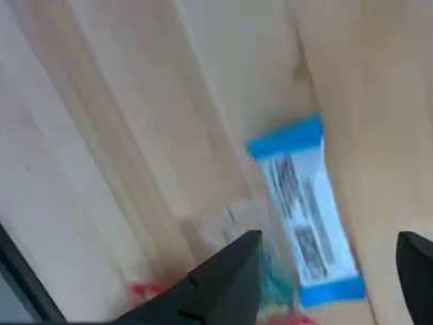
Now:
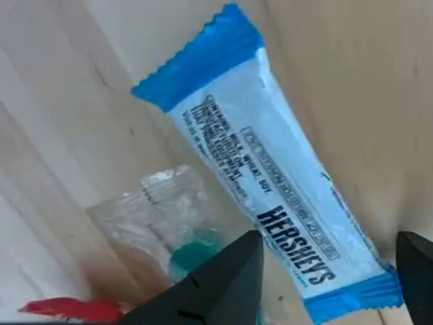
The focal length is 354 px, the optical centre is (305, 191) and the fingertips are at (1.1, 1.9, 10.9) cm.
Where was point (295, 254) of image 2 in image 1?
[310, 258]
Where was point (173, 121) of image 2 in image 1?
[261, 167]
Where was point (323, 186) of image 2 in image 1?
[335, 219]
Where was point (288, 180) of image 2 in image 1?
[318, 213]
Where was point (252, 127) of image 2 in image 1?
[309, 180]
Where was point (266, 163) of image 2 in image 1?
[309, 201]
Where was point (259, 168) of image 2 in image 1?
[309, 203]
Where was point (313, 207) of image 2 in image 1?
[327, 230]
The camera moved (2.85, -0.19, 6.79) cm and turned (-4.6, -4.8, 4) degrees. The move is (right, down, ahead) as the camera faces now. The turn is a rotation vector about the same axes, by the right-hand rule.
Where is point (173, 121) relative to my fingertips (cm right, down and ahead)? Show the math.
Same point in image 1: (261, 167)
Lens distortion: small
With the camera's turn undone = (261, 167) rotated by (4.6, 4.8, -4) degrees = (288, 141)
Parallax in x = 288 - 173 = 115 px
Pixels from centre = 288 - 305 = -17 px
Depth = (focal length * move right - pixels from centre * move ahead) / parallax = (354 * 2.85 - (-17) * 6.79) / 115 = (1008.9 - (-115.43)) / 115 = 1124.33 / 115 = 9.8 cm
Right of the camera = (x - centre x) * depth / focal length = (173 - 305) * 9.8 / 354 = -3.7 cm
Down from the camera = (y - centre y) * depth / focal length = (121 - 191) * 9.8 / 354 = -1.9 cm
From the fingertips = (right, down, depth) - fingertips = (-3.7, -1.9, 9.8) - (1.1, 1.9, 10.9) = (-4.8, -3.8, -1.1) cm
Between the fingers? no
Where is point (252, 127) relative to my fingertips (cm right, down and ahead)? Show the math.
Same point in image 1: (309, 180)
Lens distortion: small
With the camera's turn undone = (309, 180) rotated by (4.6, 4.8, -4) degrees = (337, 150)
Parallax in x = 337 - 252 = 85 px
Pixels from centre = 337 - 305 = 32 px
Depth = (focal length * move right - pixels from centre * move ahead) / parallax = (354 * 2.85 - 32 * 6.79) / 85 = (1008.9 - 217.28) / 85 = 791.62 / 85 = 9.3 cm
Right of the camera = (x - centre x) * depth / focal length = (252 - 305) * 9.3 / 354 = -1.4 cm
Down from the camera = (y - centre y) * depth / focal length = (127 - 191) * 9.3 / 354 = -1.7 cm
From the fingertips = (right, down, depth) - fingertips = (-1.4, -1.7, 9.3) - (1.1, 1.9, 10.9) = (-2.5, -3.6, -1.6) cm
Between the fingers? no
